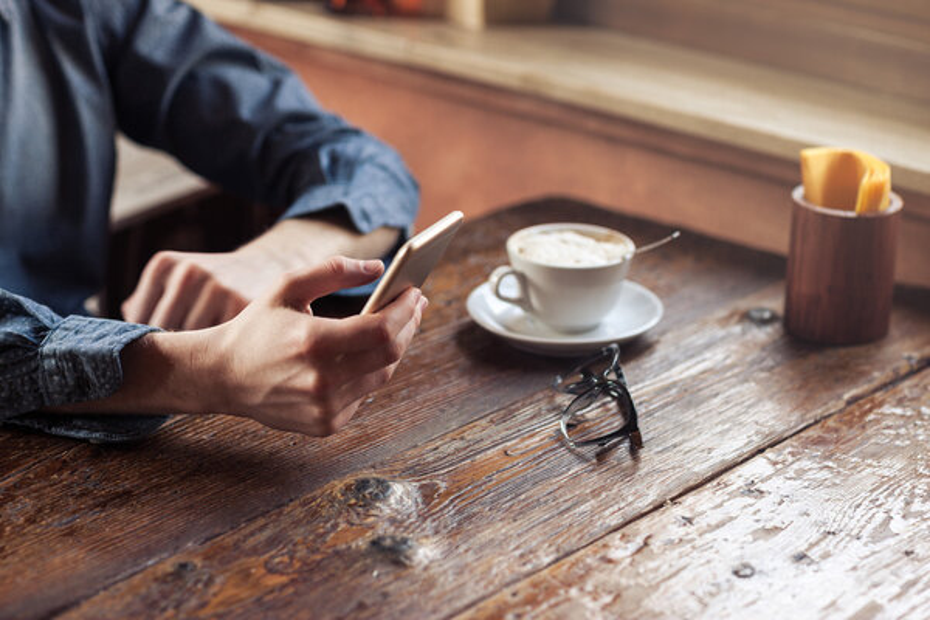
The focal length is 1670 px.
> How far is it from the white saucer seen at (558, 343) over to the white smartphone seen at (414, 261)?
about 0.23 meters
> The wooden cup holder seen at (840, 272): how wide?
about 0.09 meters
> Figure out the length of the white saucer seen at (558, 343).
about 0.16 meters
